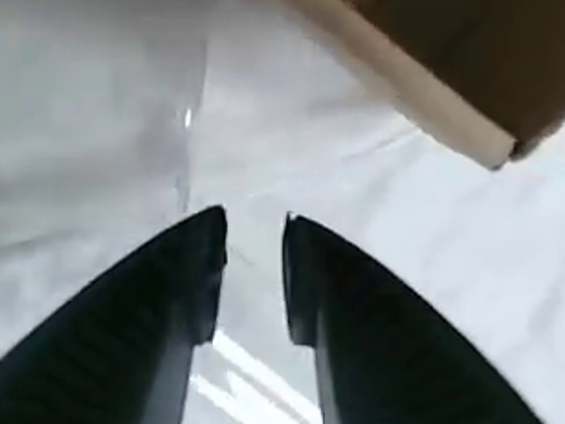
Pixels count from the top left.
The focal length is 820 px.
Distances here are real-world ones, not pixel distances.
Q: how far pixel column 252, row 131 from pixel column 241, row 178
A: Somewhere around 1.0 cm.
Q: Compare the depth of pixel column 499, row 281 and pixel column 88, row 386; which is closer to the camera?
A: It's pixel column 88, row 386.
Q: From where the camera is, is pixel column 492, row 68 the more distant one compared to pixel column 294, row 355? True or false?
A: False
Q: Roughly how far is pixel column 294, row 355 from pixel column 279, row 279 in the actual scene?
A: About 1.7 cm apart.
Q: At what distance from the camera does pixel column 241, row 178 appear?
A: Looks like 17.6 cm.
Q: I'd like the distance from the camera to pixel column 279, row 279.
A: Around 18.1 cm.
Q: How far is pixel column 492, row 68 away from pixel column 88, row 386?
A: It's about 9.8 cm.
